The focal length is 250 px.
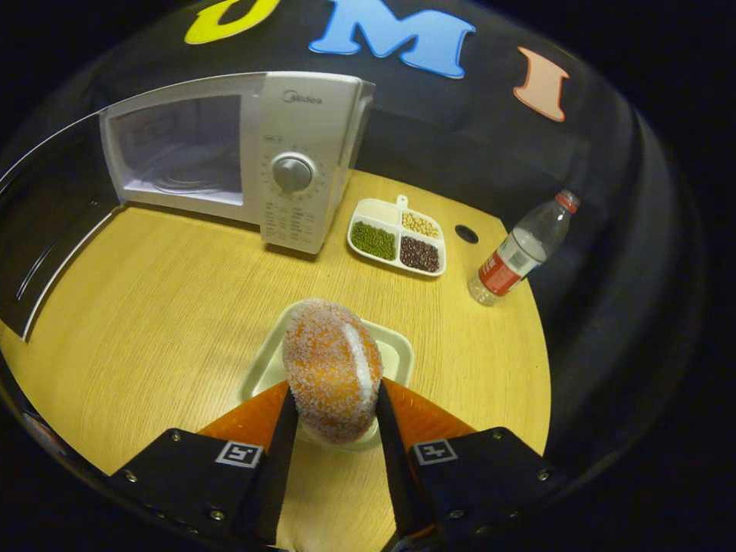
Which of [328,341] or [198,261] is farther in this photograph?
[198,261]

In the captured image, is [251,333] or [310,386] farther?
[251,333]

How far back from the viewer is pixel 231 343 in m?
0.20

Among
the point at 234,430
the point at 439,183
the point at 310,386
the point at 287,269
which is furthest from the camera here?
the point at 439,183

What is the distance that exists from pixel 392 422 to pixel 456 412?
18.7 centimetres

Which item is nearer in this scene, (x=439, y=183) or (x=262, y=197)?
(x=262, y=197)

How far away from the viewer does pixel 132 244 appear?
226 mm

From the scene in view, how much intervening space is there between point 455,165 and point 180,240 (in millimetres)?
539

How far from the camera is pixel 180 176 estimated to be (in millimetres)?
267

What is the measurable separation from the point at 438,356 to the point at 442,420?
0.600 ft

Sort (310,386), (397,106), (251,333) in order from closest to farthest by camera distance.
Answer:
(310,386)
(251,333)
(397,106)

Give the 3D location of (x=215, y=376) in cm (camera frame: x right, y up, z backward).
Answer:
(-14.0, -10.8, -17.8)

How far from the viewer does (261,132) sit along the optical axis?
0.16 metres

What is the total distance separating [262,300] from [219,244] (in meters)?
0.12

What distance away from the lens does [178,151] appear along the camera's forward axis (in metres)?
0.31

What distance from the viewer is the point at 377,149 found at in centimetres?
44.8

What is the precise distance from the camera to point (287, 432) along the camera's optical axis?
86 millimetres

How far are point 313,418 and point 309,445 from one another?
4.15 inches

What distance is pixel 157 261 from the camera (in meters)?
0.23

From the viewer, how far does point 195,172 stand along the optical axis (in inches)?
11.09

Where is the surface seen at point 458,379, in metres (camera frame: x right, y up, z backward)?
(0.111, -0.135, -0.250)

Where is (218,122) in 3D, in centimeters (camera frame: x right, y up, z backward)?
(-31.0, 39.3, -35.5)

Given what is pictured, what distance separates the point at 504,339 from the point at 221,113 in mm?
716
